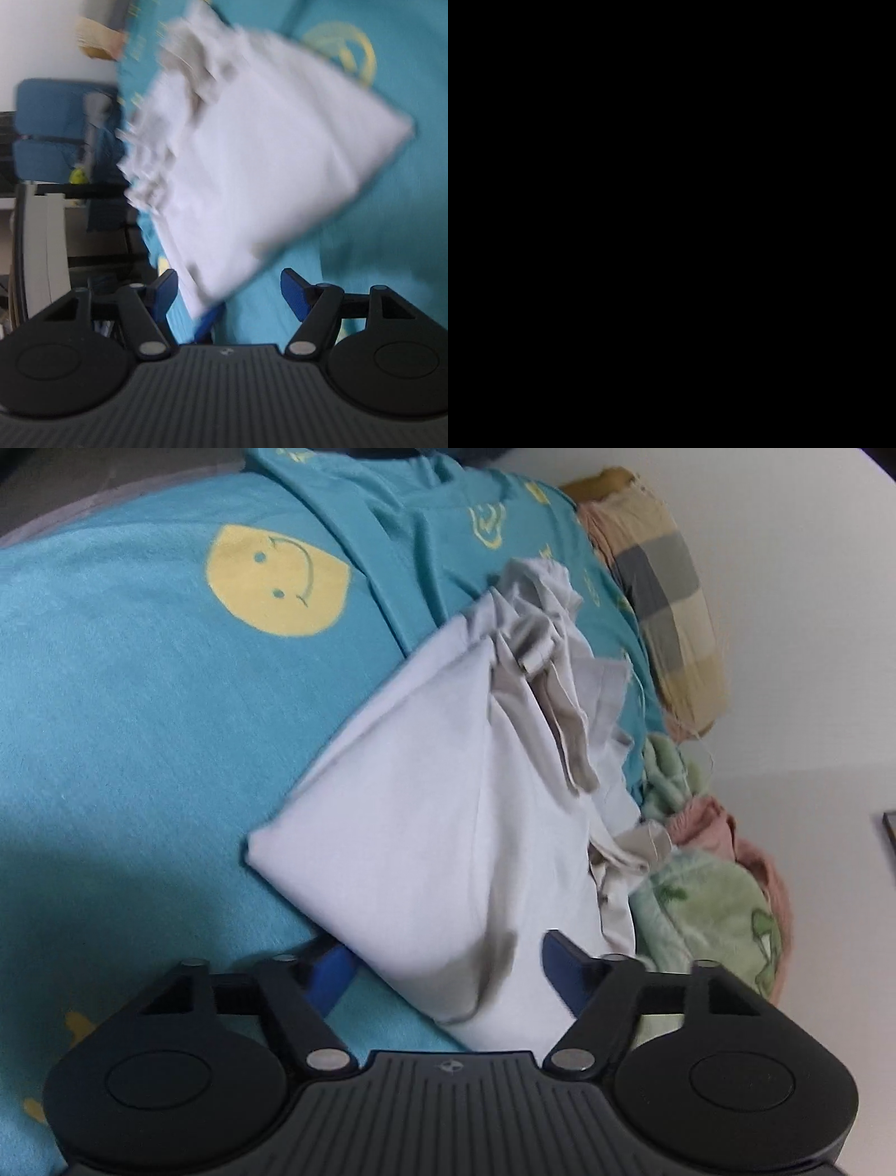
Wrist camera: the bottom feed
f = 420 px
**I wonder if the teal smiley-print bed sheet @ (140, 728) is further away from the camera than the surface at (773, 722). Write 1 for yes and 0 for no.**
0

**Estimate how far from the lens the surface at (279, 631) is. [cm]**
Roughly 14.2 centimeters

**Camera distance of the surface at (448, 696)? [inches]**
Roughly 7.5 inches

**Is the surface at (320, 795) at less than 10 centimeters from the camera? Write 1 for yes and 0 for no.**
0

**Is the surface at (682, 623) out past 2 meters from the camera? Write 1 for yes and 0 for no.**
0

